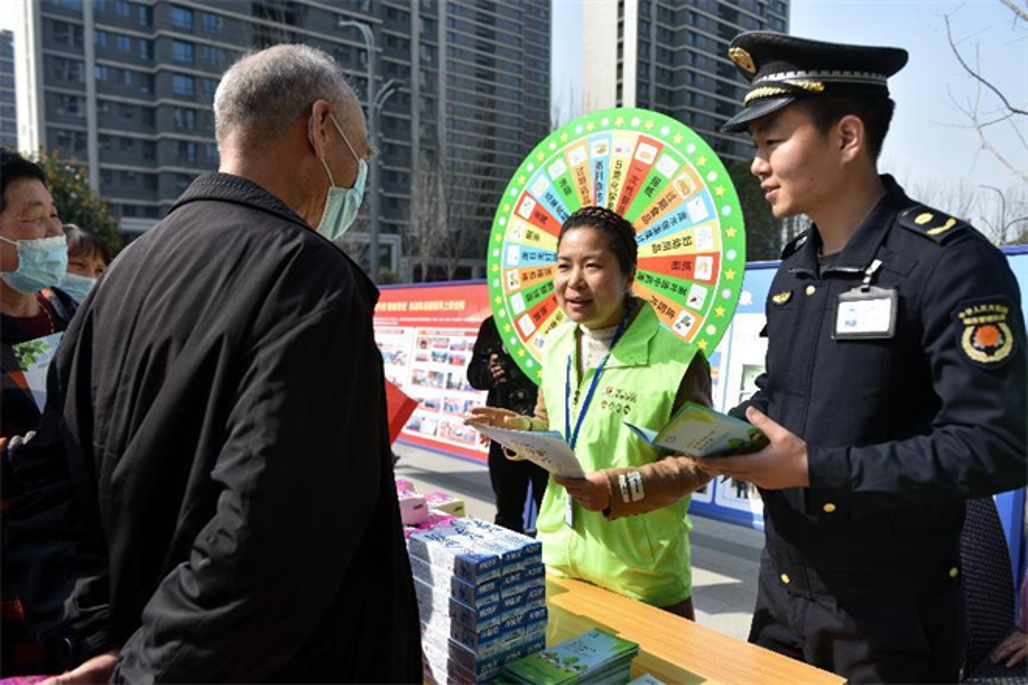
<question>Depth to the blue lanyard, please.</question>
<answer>1.409m.</answer>
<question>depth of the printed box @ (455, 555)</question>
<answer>1.027m.</answer>
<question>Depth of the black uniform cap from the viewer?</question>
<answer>1.107m.</answer>
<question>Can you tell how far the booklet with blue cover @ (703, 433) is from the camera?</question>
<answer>0.990m.</answer>
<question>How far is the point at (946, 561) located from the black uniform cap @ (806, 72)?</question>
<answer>0.670m.</answer>
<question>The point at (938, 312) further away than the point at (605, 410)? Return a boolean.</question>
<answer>False</answer>
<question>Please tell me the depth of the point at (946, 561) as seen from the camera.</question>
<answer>1.058m.</answer>
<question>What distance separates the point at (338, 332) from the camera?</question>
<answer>0.776m.</answer>
